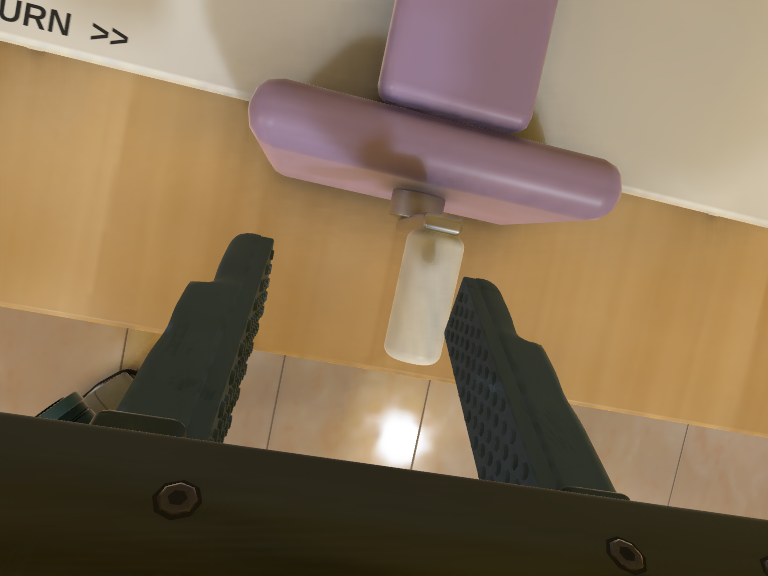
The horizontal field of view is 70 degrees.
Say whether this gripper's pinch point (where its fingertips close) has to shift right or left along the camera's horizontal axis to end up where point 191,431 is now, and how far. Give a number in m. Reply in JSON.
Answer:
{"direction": "left", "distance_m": 0.023}

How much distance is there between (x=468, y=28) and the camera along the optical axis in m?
0.20

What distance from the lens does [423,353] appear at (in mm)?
181

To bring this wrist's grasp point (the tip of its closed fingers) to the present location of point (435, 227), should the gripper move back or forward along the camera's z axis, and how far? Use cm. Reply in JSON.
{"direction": "forward", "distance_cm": 2.8}

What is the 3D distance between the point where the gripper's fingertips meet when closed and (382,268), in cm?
17.6

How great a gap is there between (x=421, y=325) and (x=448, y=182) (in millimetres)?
61

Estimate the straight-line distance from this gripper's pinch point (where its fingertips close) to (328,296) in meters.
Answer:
0.18

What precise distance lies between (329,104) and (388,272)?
0.483 ft

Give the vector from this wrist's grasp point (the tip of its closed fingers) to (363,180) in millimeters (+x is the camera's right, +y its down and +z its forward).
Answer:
(-4, -48, 92)

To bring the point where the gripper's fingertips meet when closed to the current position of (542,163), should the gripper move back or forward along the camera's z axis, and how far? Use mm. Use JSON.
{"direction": "forward", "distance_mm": 54}

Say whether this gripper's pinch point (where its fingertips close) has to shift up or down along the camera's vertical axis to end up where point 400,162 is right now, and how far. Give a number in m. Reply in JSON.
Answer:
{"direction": "up", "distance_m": 0.047}

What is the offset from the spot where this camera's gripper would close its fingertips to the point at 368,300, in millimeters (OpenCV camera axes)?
(-4, 8, 177)

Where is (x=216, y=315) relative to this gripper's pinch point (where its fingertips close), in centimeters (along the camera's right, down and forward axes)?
(-2.7, 0.5, -4.7)

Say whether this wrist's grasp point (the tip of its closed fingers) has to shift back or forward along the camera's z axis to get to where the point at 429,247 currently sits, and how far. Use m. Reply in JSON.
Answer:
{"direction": "forward", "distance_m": 0.025}

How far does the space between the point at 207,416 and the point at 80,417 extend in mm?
650

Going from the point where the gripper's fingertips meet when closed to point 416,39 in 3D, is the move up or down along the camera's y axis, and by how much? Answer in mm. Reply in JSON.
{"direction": "up", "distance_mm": 89}

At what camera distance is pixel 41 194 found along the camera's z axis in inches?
11.80

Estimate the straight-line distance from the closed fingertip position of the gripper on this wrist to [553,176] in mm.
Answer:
99

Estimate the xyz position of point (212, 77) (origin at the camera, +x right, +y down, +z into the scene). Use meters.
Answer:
(-0.078, -0.096, 0.249)

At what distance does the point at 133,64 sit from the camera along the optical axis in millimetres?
244
